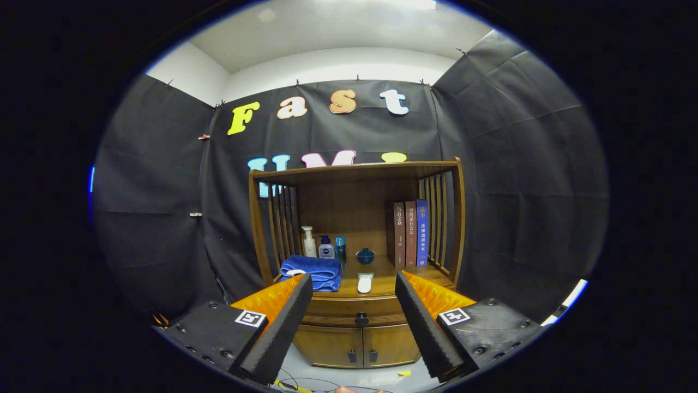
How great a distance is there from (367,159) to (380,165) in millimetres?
705

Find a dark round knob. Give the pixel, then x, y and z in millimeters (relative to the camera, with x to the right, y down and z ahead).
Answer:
(361,319), at (22, 354, 381)

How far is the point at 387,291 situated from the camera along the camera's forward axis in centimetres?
42.8

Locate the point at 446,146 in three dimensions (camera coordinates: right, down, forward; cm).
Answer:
(65.9, -46.4, 107.3)

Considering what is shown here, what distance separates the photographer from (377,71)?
1.152 m

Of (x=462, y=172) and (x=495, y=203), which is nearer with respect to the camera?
(x=462, y=172)

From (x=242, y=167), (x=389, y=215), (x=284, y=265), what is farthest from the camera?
(x=242, y=167)

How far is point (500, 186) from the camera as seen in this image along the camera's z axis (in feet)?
2.381

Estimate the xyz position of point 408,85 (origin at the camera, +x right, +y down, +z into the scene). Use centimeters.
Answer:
(46.4, -112.5, 112.4)

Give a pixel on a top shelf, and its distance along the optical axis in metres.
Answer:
(354, 170), 0.447 metres

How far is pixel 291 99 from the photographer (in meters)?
1.102

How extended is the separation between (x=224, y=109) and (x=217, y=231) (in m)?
1.201

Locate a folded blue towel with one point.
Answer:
[312,272]

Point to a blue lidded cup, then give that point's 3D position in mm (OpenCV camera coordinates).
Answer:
[365,255], at (47, 221, 643)

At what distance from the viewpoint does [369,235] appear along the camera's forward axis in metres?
0.764

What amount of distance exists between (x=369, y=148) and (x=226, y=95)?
1.604 m

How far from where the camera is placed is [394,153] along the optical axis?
109.2 cm

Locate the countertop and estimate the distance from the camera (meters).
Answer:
(381, 281), 0.495 meters

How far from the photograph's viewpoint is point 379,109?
1.110 metres

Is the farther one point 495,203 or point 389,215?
point 495,203

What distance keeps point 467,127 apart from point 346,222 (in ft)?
3.502

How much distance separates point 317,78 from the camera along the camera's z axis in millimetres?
1140
